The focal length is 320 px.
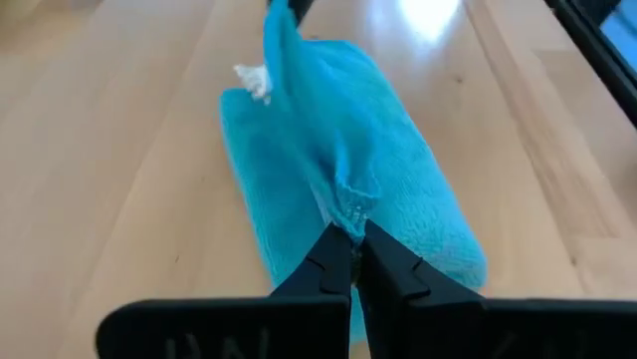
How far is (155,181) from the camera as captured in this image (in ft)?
0.572

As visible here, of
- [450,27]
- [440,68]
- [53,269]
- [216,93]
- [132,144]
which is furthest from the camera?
[450,27]

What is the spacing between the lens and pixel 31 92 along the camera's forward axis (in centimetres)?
21.0

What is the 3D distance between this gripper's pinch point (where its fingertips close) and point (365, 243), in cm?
2.4

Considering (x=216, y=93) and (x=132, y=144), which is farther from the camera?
(x=216, y=93)

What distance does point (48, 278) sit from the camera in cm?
14.2

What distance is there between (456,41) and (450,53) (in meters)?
0.023

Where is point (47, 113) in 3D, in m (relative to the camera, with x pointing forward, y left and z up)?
(0.200, 0.172, 0.044)

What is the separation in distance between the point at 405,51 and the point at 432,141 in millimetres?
102

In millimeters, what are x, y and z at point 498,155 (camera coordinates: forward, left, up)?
(206, -114, 18)

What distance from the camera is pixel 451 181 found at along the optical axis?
0.624 feet

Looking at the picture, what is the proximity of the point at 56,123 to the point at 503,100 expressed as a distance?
303 millimetres

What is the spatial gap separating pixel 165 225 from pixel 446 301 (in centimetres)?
14.3

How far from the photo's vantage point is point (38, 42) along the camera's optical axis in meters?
0.240

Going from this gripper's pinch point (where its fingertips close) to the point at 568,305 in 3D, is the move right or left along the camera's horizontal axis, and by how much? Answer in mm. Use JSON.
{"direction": "right", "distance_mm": 18}

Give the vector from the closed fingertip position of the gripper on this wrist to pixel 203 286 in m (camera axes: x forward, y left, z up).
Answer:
(0.035, 0.063, -0.028)

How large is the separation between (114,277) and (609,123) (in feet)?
1.080

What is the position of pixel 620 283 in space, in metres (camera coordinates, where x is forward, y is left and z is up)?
(0.160, -0.150, -0.050)

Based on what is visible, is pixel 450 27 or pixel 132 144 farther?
pixel 450 27

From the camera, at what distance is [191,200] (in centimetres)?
16.9

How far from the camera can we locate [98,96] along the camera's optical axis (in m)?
0.212

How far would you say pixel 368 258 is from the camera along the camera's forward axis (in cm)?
7.9

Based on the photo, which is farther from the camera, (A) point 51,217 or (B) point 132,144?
(B) point 132,144

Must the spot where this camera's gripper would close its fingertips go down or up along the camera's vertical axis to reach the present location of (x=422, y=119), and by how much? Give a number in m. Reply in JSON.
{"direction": "up", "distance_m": 0.063}

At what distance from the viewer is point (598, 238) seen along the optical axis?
0.174 meters

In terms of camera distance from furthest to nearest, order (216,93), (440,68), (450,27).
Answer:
(450,27)
(440,68)
(216,93)

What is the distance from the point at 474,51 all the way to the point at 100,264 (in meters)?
0.307
